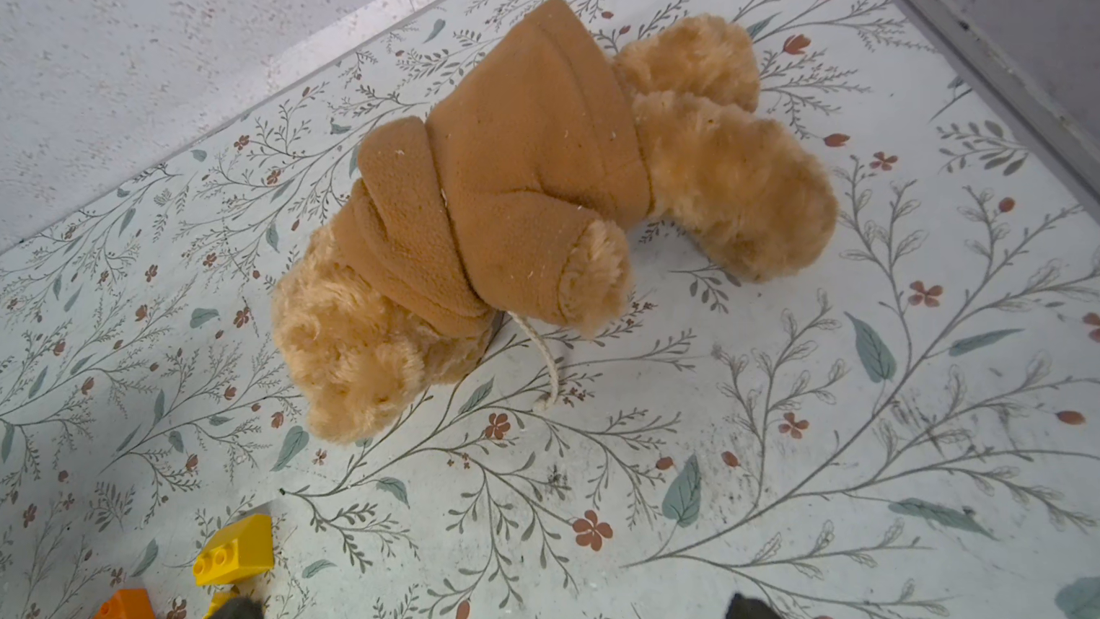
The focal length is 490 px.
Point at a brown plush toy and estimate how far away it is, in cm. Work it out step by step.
Position in the image: (499, 198)
Edge pixels: (477, 67), (579, 333)
Apparent size = sqrt((579 - 477)**2 + (333 - 67)**2) = 285 px
Real size ~ 12.7 cm
Depth = focal length * real size / apparent size = 490 * 12.7 / 285 = 21.8 cm
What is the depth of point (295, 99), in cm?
48.5
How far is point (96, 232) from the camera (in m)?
0.524
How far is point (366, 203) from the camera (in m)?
0.234
